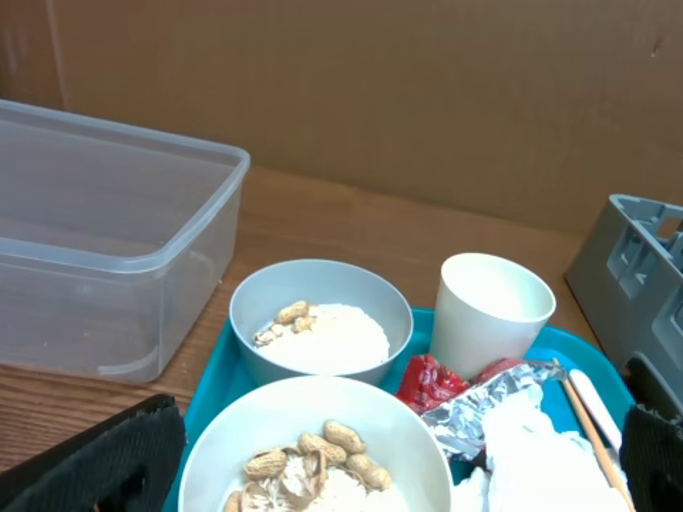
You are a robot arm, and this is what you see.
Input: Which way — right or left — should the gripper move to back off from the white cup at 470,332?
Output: left
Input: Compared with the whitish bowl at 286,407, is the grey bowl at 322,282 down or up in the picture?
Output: up
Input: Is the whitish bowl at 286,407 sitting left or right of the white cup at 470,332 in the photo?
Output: left
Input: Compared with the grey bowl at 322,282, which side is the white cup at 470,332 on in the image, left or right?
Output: right
